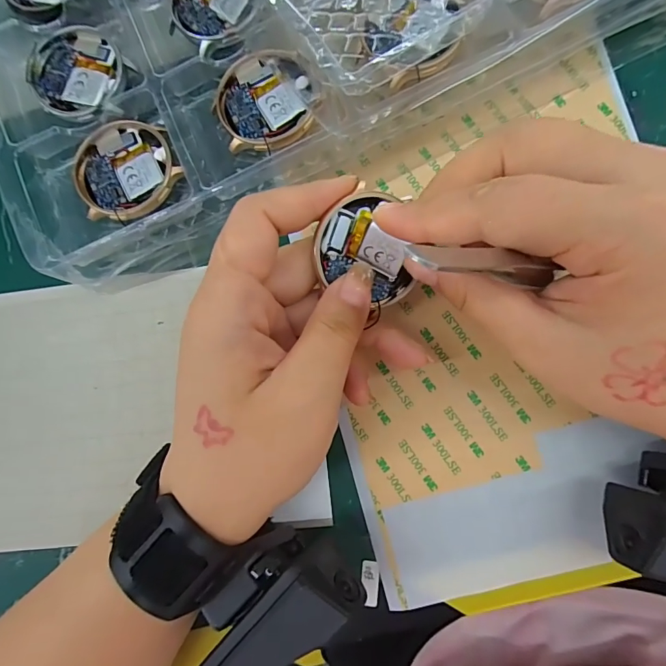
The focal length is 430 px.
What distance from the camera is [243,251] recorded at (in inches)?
5.58

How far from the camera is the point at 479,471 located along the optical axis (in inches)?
7.63

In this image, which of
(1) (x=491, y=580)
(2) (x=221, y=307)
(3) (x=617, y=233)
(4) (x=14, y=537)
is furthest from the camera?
(4) (x=14, y=537)

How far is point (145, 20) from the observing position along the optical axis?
21.0 cm

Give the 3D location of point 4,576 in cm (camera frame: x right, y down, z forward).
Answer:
(-16.2, 12.0, 21.0)

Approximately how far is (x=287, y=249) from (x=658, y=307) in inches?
4.65

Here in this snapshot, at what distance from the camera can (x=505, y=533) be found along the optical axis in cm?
18.9

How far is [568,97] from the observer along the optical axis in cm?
20.5

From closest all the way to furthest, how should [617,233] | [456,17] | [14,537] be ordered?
[617,233] → [456,17] → [14,537]

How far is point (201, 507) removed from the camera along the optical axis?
14.3 centimetres

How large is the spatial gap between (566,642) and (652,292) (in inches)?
9.81

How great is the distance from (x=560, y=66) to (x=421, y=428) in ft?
0.61

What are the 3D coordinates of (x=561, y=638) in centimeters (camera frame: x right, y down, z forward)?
(13.7, 18.3, 25.5)

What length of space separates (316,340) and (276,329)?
28 mm

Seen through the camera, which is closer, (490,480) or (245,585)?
(245,585)

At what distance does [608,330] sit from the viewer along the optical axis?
119mm

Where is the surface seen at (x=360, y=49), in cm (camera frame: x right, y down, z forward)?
(1.1, -11.1, 16.7)

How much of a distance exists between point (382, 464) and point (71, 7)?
261 mm

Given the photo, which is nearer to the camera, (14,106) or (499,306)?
(499,306)

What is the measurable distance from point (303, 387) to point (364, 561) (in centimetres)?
10.9

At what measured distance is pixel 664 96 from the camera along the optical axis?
0.20 metres

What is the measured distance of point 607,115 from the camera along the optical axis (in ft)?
0.66

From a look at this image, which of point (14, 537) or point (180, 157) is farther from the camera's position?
point (14, 537)
